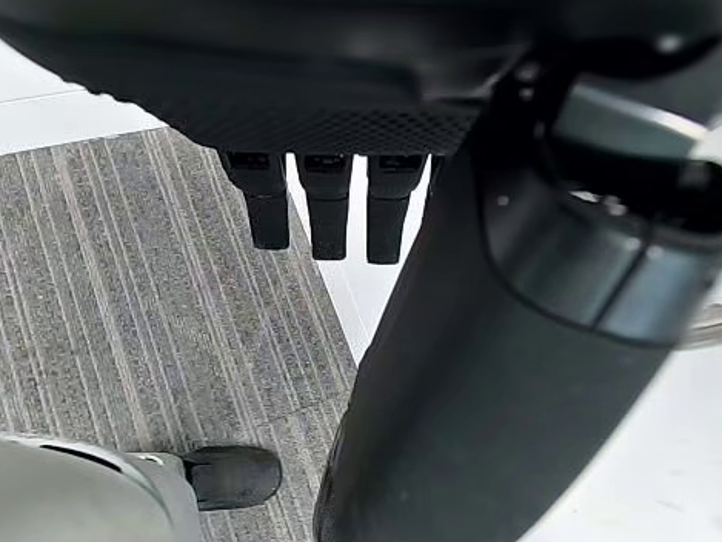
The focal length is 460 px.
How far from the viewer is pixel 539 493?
0.224 ft

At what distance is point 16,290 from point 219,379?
0.268 m

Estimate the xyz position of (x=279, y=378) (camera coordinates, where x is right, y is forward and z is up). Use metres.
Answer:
(-0.108, 0.601, -0.142)

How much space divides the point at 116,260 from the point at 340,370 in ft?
1.079

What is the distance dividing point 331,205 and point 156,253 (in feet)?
1.741

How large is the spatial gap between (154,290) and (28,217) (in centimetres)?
18.1

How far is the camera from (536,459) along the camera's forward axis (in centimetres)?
6.4

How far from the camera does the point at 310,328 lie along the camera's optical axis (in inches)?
24.82

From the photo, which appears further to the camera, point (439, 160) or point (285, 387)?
point (285, 387)

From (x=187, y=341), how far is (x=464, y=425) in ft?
1.902

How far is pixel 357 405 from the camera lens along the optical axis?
0.077 m

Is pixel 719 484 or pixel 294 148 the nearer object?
pixel 294 148

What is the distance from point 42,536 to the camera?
5.38 inches

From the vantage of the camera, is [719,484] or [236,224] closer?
[719,484]

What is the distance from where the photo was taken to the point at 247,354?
60.0cm

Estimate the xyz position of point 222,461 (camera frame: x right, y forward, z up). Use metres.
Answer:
(-0.160, 0.519, -0.219)

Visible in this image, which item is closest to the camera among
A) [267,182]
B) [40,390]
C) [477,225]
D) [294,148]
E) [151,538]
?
[477,225]

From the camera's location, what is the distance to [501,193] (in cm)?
5.3

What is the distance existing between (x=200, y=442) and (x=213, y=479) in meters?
0.068

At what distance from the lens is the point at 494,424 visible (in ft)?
0.200

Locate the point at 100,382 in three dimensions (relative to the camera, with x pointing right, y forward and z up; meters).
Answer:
(-0.317, 0.550, -0.136)

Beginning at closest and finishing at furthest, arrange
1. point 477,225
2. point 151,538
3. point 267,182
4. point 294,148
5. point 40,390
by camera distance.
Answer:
point 477,225 → point 294,148 → point 267,182 → point 151,538 → point 40,390

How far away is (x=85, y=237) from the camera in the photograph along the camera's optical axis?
1.945 feet
